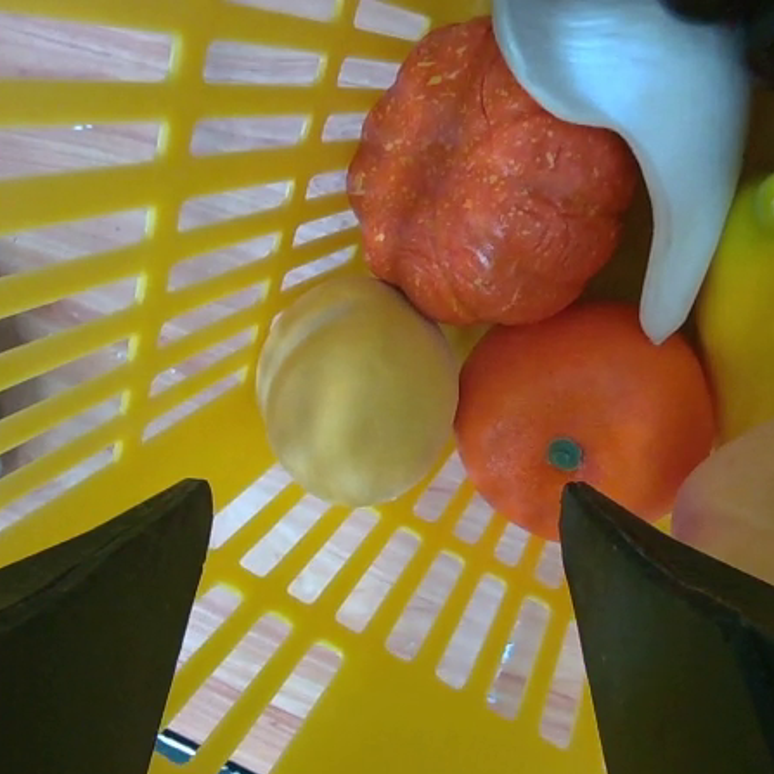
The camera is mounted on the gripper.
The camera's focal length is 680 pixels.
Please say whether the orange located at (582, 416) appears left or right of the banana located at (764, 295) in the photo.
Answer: left
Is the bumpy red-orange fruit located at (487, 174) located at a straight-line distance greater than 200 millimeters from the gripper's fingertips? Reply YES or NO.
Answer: NO
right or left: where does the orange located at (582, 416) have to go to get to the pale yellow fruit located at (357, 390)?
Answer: left
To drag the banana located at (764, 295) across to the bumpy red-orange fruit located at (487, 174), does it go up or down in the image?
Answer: up
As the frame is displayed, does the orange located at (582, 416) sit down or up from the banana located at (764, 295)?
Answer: down
